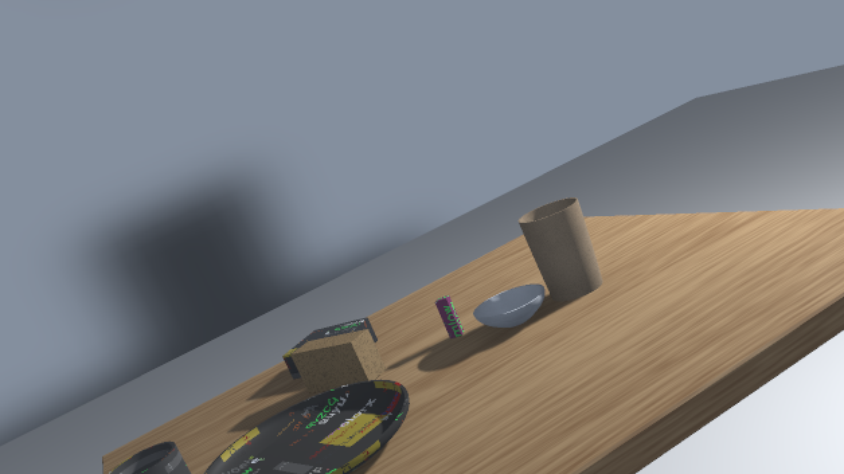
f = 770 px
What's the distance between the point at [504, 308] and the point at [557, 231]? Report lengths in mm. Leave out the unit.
120
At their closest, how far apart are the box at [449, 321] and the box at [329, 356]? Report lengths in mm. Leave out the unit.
87
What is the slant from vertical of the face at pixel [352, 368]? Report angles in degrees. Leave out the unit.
0
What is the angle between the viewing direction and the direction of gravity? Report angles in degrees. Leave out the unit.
80
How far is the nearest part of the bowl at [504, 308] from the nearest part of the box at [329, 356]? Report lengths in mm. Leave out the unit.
123
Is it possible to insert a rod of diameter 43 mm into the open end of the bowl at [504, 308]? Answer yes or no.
yes
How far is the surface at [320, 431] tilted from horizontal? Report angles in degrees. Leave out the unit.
0
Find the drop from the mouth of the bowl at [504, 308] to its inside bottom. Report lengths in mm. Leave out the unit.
23
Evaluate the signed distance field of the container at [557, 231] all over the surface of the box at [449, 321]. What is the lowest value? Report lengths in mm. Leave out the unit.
111
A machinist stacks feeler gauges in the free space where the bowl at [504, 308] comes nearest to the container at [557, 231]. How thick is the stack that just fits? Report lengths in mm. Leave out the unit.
9
